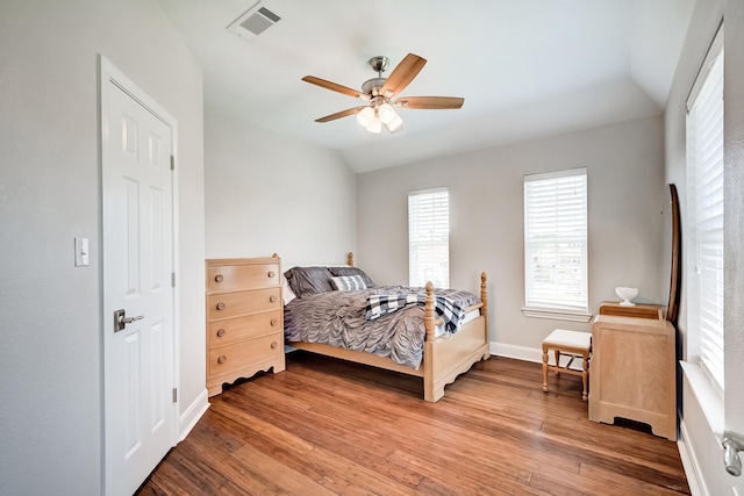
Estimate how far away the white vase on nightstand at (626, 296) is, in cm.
304.3
